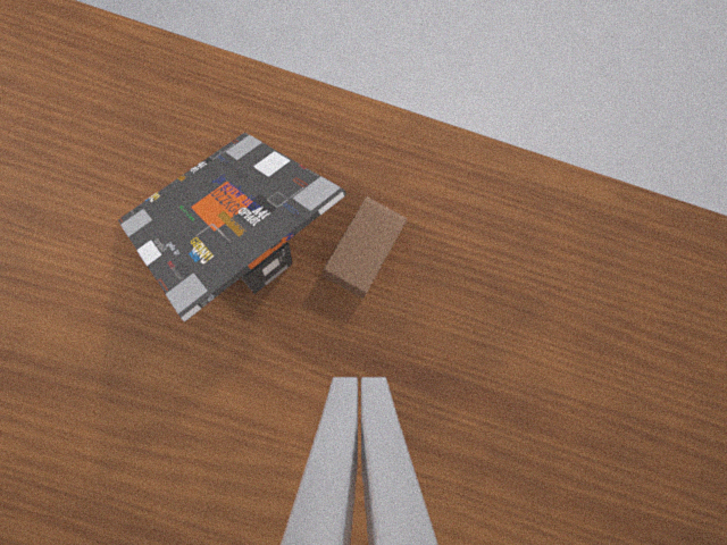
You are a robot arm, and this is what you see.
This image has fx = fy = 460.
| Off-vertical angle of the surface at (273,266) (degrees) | 0° |
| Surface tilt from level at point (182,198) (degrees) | 36° |
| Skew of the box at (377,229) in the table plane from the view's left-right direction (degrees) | 62° |
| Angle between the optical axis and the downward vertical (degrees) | 16° |
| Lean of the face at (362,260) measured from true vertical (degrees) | 90° |
